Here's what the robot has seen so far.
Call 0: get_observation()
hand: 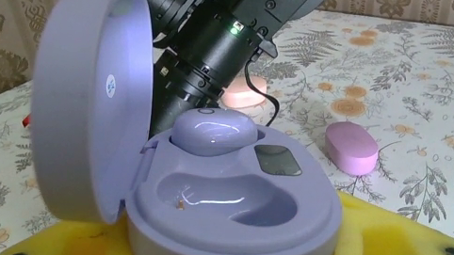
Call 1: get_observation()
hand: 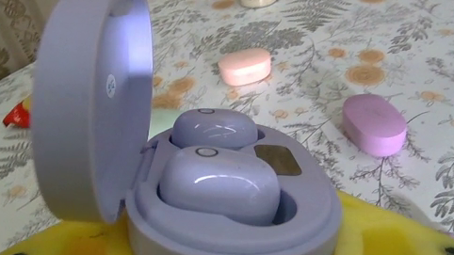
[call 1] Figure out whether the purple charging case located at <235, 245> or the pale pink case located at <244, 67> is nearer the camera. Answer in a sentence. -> Measured from the camera, the closer of the pale pink case located at <244, 67> and the purple charging case located at <235, 245> is the purple charging case.
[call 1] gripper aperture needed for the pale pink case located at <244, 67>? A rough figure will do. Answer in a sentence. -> To fit around the pale pink case located at <244, 67>, the fingers should spread 4 cm.
